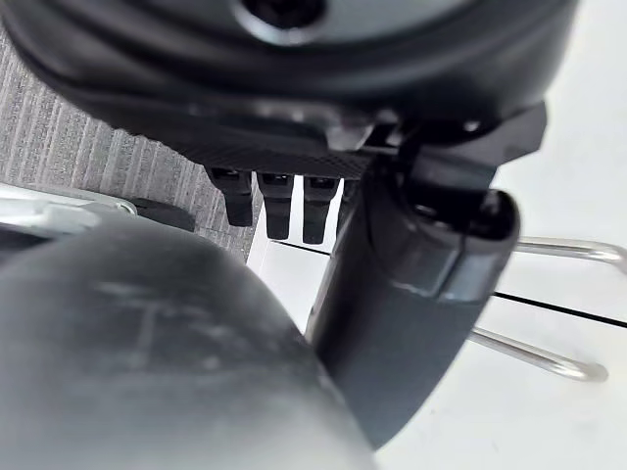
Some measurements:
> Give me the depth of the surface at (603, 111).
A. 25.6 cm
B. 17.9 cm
B
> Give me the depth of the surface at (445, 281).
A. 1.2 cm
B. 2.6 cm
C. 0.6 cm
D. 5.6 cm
D
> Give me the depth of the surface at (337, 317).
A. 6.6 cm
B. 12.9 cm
A
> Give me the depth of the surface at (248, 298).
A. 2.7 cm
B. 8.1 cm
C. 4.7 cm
B
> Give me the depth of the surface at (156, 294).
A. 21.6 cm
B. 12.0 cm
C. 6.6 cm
C
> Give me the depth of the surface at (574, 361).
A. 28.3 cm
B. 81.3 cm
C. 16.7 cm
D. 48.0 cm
C
